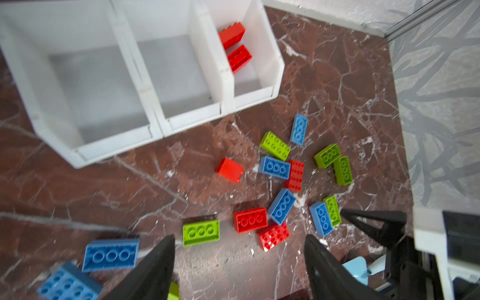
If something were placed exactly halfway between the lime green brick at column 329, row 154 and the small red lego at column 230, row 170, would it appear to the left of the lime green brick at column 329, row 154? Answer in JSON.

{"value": "yes"}

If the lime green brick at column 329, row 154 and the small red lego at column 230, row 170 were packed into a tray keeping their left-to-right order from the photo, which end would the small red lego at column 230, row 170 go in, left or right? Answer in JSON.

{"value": "left"}

